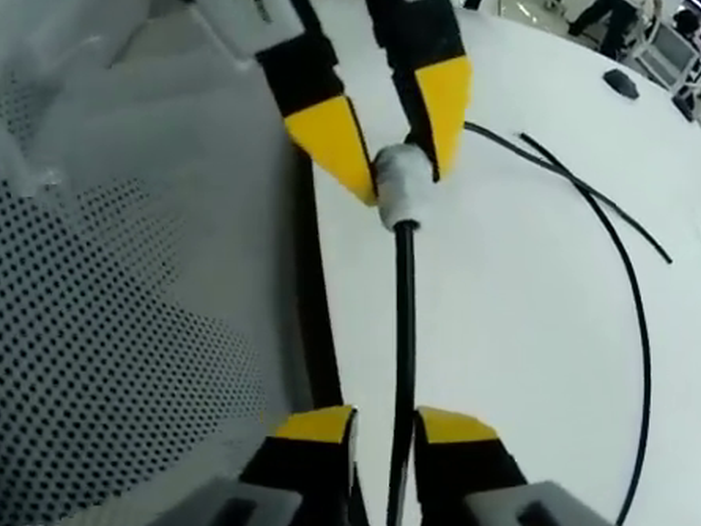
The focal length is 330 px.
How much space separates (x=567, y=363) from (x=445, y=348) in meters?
0.10

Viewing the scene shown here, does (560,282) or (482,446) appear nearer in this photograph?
(482,446)

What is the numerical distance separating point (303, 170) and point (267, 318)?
122mm

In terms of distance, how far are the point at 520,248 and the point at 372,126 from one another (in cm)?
16.4

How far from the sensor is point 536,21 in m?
2.46

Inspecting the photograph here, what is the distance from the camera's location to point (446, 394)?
0.19 metres

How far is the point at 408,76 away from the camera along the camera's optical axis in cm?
9.0

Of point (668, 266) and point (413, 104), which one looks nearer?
point (413, 104)

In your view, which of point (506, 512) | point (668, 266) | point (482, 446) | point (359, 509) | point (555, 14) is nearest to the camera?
point (506, 512)

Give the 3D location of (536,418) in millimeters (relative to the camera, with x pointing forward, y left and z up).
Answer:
(185, -125, -108)

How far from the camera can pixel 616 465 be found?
166mm

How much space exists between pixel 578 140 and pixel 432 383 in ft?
1.13

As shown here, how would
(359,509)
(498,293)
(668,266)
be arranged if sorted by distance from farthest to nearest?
(668,266) → (498,293) → (359,509)

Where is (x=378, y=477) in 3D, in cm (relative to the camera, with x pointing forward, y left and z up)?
(16.6, -1.3, -12.6)

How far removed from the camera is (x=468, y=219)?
0.25 metres

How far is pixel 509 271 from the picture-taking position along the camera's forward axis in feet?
0.76

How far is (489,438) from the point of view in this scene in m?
0.07

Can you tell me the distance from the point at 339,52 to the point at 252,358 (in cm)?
32.8

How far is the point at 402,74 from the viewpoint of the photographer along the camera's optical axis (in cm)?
9.2

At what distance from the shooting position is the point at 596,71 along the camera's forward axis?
440 millimetres

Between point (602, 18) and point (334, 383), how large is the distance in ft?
13.88

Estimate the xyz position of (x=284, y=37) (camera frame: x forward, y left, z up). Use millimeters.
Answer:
(72, 19, 59)
